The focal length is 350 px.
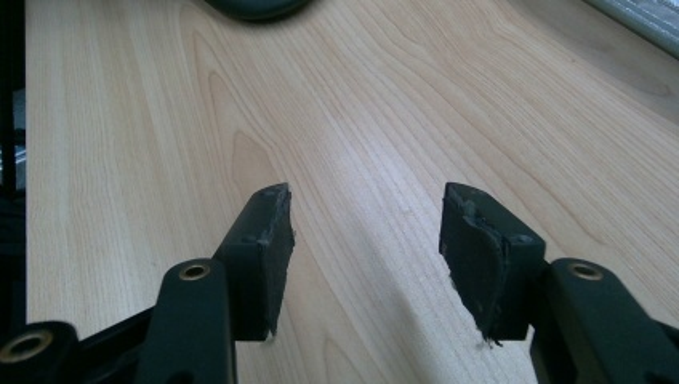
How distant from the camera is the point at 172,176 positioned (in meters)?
0.197

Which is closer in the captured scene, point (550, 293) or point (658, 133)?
point (550, 293)

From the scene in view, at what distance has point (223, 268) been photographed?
0.235 feet

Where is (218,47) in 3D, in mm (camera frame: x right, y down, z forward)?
(-85, -104, 246)

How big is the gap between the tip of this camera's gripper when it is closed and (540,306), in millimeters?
54

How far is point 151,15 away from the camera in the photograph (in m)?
0.272

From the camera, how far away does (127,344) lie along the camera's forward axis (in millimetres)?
66

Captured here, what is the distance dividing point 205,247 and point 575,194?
0.183 m

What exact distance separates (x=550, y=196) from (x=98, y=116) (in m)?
0.271

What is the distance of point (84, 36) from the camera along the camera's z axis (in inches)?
10.57

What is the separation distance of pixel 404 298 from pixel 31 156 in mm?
240

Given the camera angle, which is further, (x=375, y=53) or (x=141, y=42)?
(x=141, y=42)

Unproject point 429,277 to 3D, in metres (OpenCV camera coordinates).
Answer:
(0.041, 0.038, 0.156)

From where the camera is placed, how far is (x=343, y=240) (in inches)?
6.61

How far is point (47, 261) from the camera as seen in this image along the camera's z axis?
179mm

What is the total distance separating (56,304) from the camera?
168mm

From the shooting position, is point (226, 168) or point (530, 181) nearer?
point (530, 181)

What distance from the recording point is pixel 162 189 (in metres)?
0.193

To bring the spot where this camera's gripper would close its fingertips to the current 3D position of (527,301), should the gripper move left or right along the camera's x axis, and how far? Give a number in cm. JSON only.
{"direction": "right", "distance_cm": 3.3}

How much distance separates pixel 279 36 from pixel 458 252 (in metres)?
0.211

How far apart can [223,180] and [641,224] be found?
206 mm

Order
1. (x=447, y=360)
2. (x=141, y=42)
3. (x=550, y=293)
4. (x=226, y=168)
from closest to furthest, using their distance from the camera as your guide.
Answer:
(x=550, y=293) < (x=447, y=360) < (x=226, y=168) < (x=141, y=42)

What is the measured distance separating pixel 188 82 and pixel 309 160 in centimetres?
10.9

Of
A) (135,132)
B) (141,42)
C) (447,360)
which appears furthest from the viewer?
(141,42)

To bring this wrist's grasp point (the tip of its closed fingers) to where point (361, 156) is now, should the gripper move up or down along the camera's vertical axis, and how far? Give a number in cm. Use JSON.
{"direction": "up", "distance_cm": 2.8}

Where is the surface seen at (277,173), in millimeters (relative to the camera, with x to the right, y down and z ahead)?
(-33, -11, 190)

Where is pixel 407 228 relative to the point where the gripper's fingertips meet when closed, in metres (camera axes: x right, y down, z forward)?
(0.025, 0.009, 0.056)
